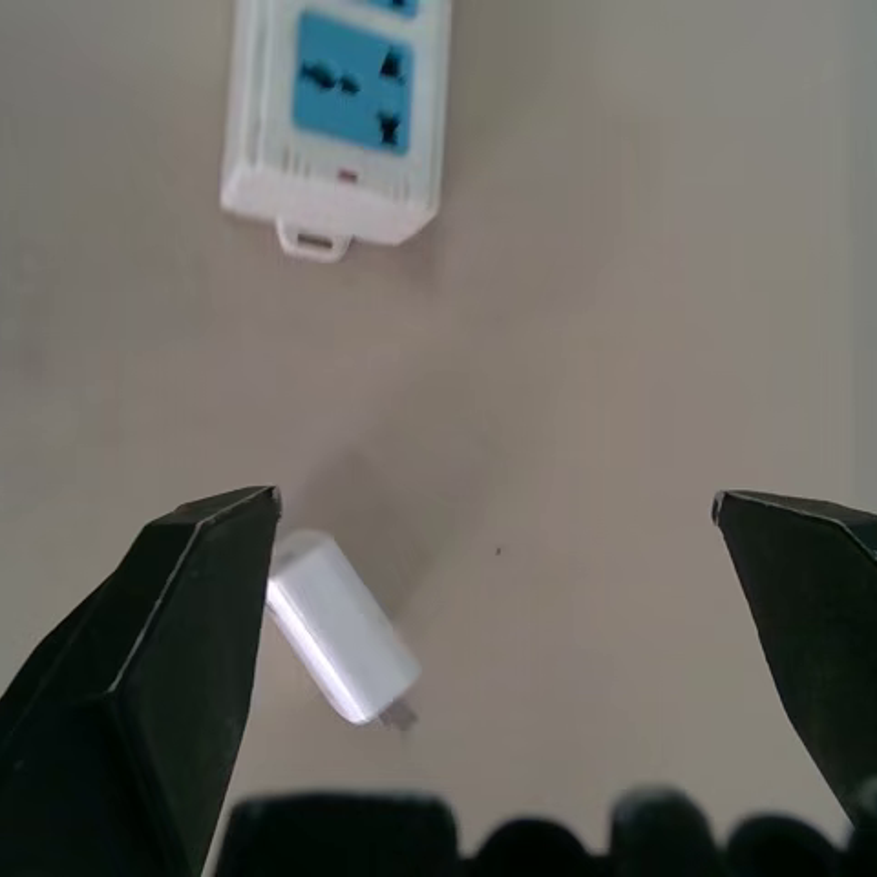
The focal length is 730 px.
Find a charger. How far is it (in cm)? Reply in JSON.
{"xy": [337, 627], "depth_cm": 18.3}
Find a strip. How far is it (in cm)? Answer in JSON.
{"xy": [337, 112], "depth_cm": 18.2}
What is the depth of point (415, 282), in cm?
23.4
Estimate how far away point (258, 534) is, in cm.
9.8
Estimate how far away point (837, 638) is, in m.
0.076
